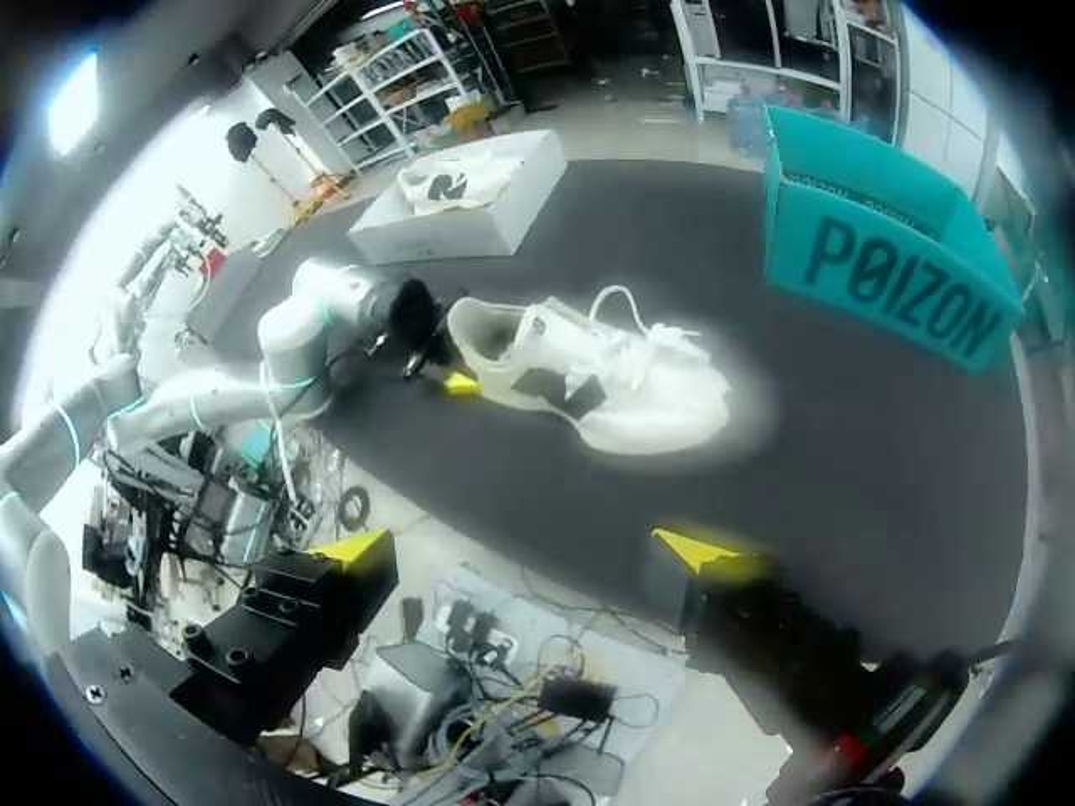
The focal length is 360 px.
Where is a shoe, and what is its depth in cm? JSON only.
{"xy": [590, 378], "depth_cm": 30.3}
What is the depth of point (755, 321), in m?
0.34
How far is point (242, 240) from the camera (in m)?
2.85
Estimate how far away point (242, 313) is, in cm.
105.7
